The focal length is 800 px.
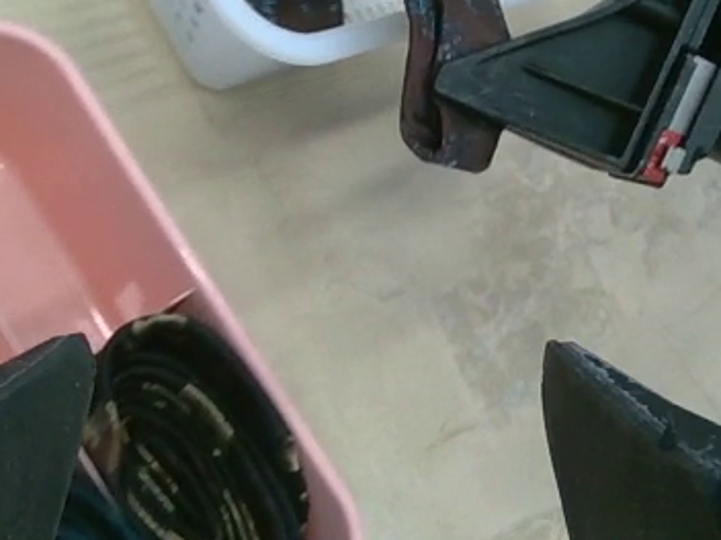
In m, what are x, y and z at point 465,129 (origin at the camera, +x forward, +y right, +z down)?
(0.311, 0.041, -0.055)

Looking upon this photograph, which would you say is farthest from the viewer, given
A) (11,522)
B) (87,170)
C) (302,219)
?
(302,219)

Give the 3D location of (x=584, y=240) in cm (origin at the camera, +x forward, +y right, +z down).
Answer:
(52.7, 14.8, -2.0)

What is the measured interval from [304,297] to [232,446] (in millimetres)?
120

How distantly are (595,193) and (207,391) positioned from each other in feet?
1.146

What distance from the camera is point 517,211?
501 mm

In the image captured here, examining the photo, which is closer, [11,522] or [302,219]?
[11,522]

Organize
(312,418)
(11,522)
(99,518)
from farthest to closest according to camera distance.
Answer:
(312,418), (99,518), (11,522)

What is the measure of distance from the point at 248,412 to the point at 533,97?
16.0 centimetres

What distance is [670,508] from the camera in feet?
0.296

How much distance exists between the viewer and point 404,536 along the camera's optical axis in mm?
390

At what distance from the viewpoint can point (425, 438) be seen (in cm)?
41.3

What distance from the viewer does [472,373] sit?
0.442 metres

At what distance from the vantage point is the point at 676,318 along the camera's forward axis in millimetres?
552

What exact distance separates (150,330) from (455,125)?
0.452 feet

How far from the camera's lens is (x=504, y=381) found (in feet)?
1.488

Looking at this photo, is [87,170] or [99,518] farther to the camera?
[87,170]

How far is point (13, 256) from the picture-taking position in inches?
12.88

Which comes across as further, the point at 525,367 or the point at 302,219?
the point at 525,367

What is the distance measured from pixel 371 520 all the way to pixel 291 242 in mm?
140

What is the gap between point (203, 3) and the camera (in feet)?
1.106

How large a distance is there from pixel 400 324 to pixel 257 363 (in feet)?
0.506

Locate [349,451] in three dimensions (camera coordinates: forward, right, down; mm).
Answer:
(388, -5, 86)
